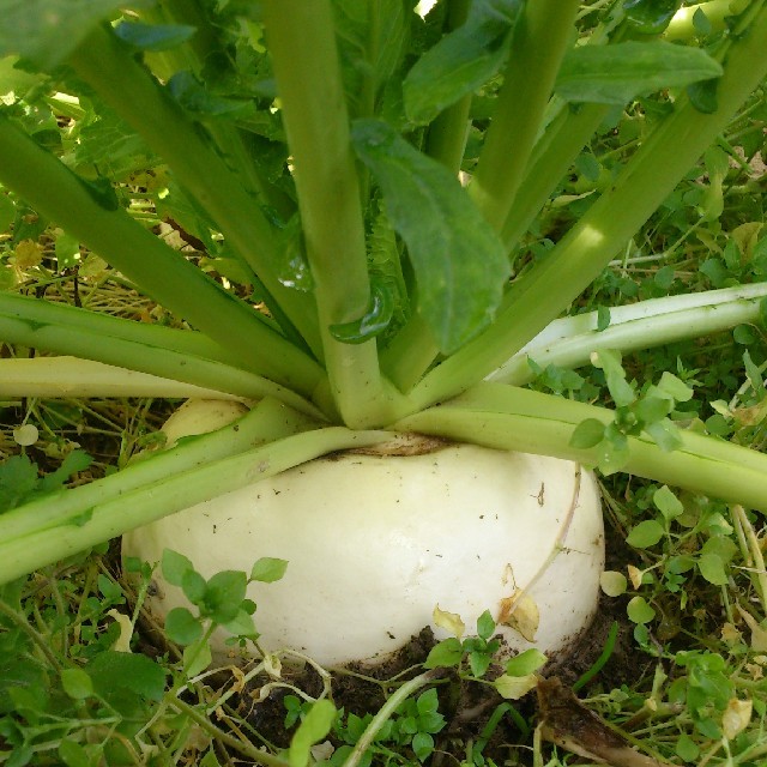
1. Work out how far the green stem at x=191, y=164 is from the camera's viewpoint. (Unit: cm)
Its depth is about 49 centimeters.
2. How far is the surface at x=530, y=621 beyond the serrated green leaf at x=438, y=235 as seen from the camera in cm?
I'd say 16 centimeters.
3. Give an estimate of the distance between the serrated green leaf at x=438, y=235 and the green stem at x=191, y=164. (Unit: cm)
approx 12 centimeters
